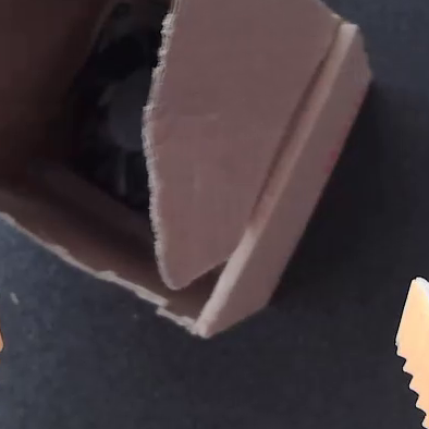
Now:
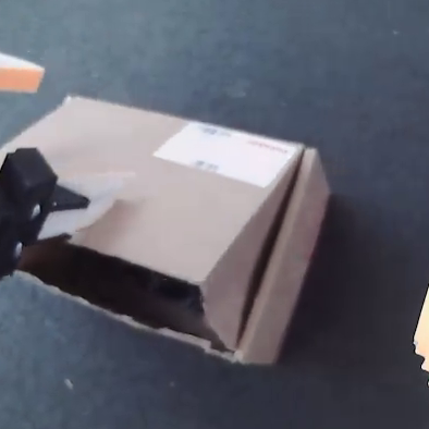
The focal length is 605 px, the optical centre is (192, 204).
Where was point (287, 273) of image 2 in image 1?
[292, 197]
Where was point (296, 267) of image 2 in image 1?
[308, 183]
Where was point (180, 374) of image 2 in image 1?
[145, 301]
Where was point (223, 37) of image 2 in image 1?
out of view
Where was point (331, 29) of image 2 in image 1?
out of view
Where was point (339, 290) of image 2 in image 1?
[366, 214]
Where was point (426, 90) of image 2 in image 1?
out of view
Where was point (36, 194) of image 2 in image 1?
moved
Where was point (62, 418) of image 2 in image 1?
[5, 339]
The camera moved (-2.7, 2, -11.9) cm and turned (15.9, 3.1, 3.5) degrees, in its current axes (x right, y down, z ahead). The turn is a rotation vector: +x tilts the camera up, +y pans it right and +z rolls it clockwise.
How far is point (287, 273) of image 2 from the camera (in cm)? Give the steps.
Same point in image 1: (292, 197)
Lens distortion: small
Without the rotation = (292, 197) rotated by (-15.9, -3.1, -3.5) degrees = (266, 363)
Shift in y = 363 - 273 = 90 px
Pixels from centre = 363 - 204 = 159 px
Depth = (focal length · move down - pixels from centre · move ahead) / shift = (605 · 2 - 159 · (-11.9)) / 90 = (1210 - (-1892.1)) / 90 = 3102.1 / 90 = 34.5 cm
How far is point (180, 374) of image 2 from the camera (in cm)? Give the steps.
Same point in image 1: (145, 301)
Lens distortion: too large to triangulate
Depth by eye ≈ 41.3 cm
